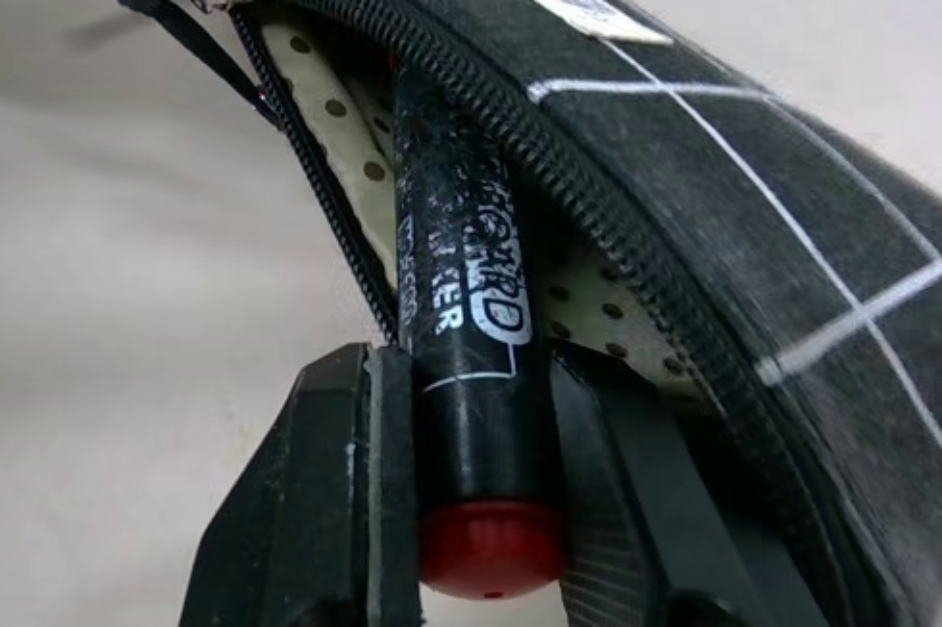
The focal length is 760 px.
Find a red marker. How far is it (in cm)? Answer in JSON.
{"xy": [466, 343], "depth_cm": 8.8}
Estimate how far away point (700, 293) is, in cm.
7.4
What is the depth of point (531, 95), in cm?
8.9
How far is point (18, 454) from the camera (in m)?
0.186
